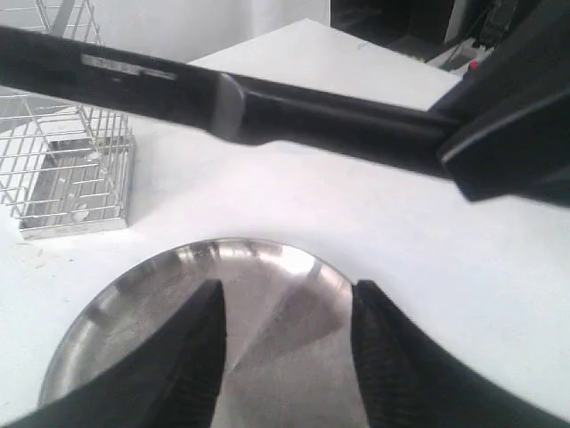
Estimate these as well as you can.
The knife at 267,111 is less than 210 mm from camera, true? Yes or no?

Yes

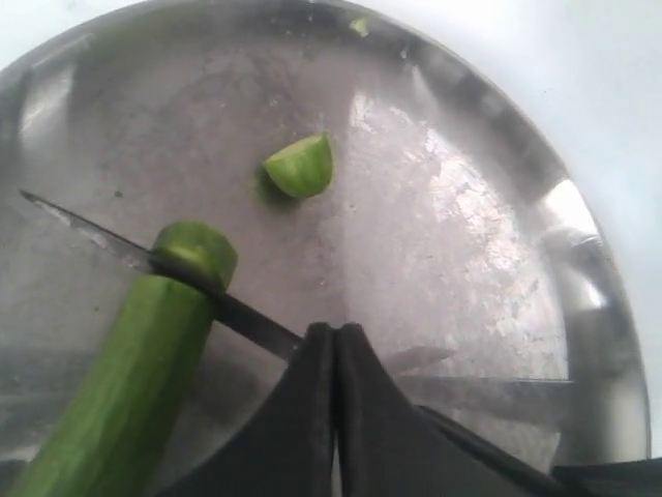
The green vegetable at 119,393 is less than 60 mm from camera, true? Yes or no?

No

